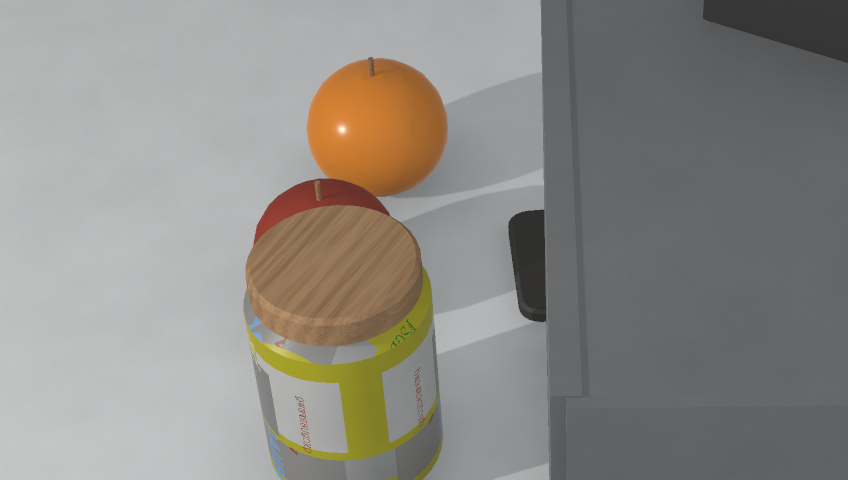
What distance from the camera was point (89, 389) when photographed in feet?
2.578

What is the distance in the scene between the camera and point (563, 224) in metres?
0.439

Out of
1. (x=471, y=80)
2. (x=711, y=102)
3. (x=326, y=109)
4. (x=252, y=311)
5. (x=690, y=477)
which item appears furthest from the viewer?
(x=471, y=80)

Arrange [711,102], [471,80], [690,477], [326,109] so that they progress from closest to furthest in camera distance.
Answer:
[690,477], [711,102], [326,109], [471,80]

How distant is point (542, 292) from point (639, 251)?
374mm

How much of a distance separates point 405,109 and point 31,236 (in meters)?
0.203

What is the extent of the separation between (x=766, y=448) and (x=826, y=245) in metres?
0.059

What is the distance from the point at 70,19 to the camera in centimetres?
101.3

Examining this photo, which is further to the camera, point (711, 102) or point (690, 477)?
point (711, 102)

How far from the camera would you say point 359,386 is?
66.9 cm

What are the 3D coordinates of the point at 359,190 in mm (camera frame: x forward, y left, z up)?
(790, 30, 23)

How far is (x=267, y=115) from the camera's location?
0.932 m

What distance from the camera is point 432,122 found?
842 mm

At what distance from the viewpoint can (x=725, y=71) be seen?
0.484 m

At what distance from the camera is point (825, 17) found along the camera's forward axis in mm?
477

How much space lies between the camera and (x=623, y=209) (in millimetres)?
442

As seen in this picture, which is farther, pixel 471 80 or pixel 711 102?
pixel 471 80

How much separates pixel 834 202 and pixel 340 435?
297 millimetres

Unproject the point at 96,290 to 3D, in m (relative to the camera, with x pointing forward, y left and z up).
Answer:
(0.835, 0.160, -0.025)

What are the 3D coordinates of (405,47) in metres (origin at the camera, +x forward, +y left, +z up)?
(0.971, 0.010, 0.109)

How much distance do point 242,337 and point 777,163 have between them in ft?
1.315

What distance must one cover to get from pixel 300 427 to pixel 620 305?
297 mm

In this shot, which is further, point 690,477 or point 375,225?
point 375,225
